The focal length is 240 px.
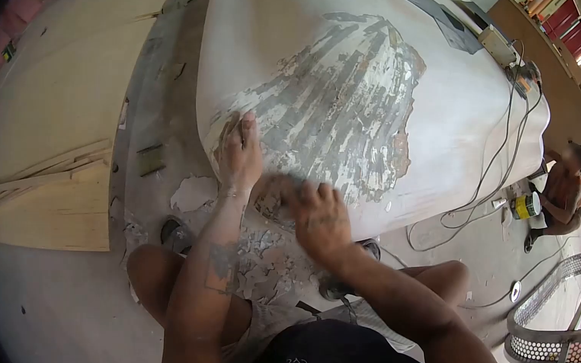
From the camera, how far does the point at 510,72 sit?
1.586 feet

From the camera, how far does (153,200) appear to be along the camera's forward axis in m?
0.75

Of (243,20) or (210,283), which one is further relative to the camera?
(243,20)

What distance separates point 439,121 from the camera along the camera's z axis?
435mm

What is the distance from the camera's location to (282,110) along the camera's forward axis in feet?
1.48

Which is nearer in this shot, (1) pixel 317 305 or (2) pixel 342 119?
(2) pixel 342 119

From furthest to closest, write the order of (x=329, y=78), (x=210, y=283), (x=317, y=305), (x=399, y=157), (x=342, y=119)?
(x=317, y=305)
(x=399, y=157)
(x=342, y=119)
(x=329, y=78)
(x=210, y=283)

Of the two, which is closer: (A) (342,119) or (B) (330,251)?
(B) (330,251)

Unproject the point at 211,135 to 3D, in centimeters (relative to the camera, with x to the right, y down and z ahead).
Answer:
(-17.2, -9.7, 48.2)

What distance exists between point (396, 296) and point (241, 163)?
30.5 cm

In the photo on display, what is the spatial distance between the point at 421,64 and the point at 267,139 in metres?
0.34

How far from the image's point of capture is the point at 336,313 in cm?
48.9

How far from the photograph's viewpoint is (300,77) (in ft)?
1.36

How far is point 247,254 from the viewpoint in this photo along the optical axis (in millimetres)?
756

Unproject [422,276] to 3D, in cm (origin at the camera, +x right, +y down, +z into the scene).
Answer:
(30.3, 22.9, 45.5)

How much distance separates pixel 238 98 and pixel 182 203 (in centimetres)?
47.4

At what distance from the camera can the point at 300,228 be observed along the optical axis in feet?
1.16

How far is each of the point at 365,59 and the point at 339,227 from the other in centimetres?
28.4

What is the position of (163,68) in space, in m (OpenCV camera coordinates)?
(-0.634, -0.533, 0.918)

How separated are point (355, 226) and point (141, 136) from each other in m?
0.84

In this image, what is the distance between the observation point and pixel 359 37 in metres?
0.34

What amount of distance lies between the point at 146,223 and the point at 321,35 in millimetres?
766

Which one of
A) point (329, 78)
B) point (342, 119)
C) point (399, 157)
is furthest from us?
point (399, 157)
